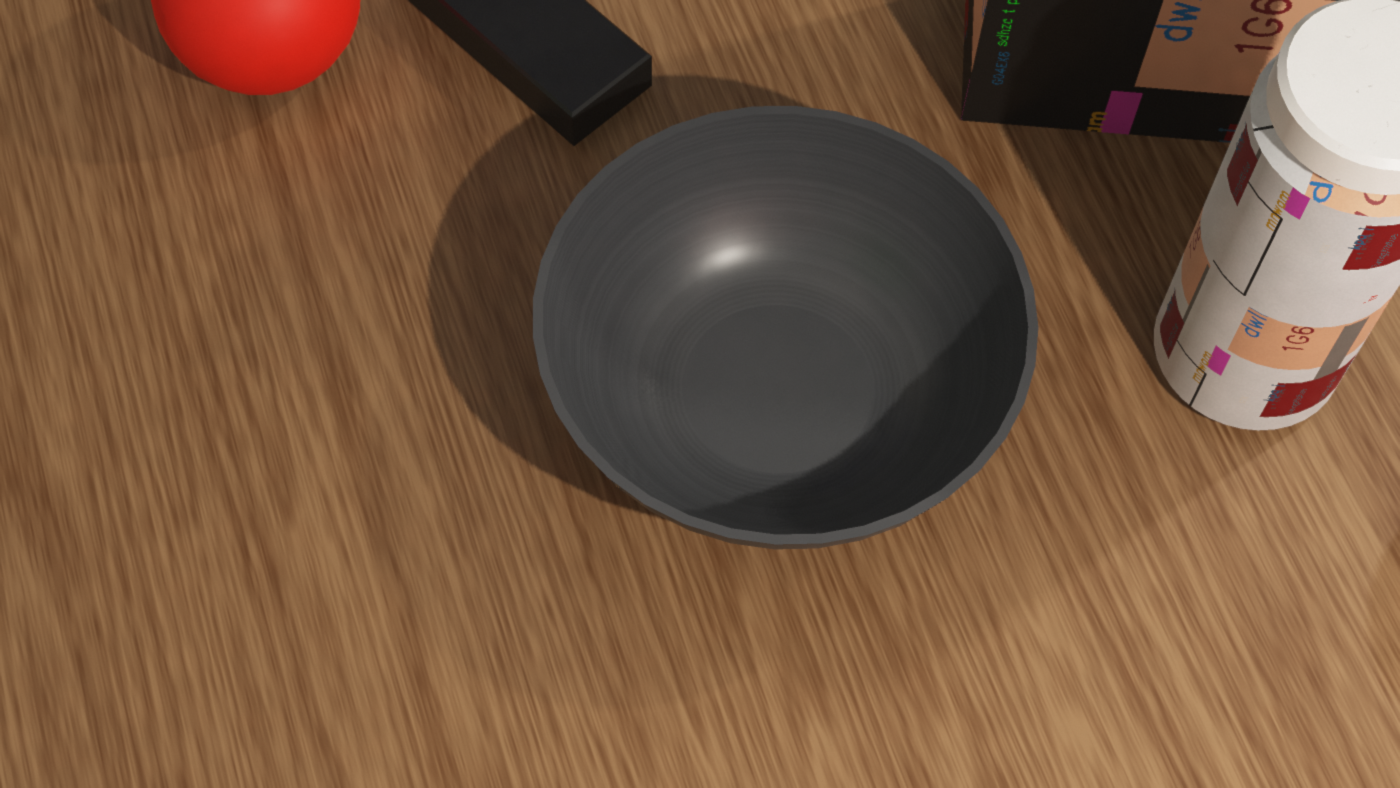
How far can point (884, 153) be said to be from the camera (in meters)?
0.647

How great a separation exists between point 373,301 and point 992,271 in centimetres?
19.9

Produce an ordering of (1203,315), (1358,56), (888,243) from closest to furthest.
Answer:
(1358,56) < (1203,315) < (888,243)

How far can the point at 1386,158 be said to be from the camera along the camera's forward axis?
0.523 meters

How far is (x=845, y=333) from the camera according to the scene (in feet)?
2.175

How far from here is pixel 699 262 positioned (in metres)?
0.666

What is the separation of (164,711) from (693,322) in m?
0.202

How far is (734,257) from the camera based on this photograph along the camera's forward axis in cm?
66.9

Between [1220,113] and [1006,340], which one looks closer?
[1006,340]

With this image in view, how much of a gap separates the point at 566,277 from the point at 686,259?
51mm

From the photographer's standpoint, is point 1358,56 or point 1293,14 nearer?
point 1358,56

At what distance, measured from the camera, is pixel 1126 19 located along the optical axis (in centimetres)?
65.2

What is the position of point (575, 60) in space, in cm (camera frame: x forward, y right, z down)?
(69.4, -4.2, -11.2)

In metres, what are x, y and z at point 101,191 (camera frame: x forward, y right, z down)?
(0.688, -0.199, -0.067)

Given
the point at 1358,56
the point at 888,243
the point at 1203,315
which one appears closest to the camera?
the point at 1358,56

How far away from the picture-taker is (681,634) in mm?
618

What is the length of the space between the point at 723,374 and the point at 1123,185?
155mm

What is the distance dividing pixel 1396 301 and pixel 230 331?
0.379m

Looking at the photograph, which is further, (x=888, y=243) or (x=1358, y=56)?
(x=888, y=243)

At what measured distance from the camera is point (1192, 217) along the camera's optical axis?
691mm

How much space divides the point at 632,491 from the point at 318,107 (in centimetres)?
20.7

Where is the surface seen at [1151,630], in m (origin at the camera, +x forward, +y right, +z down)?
(0.622, 0.136, 0.071)

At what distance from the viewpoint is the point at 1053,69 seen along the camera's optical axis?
677 mm
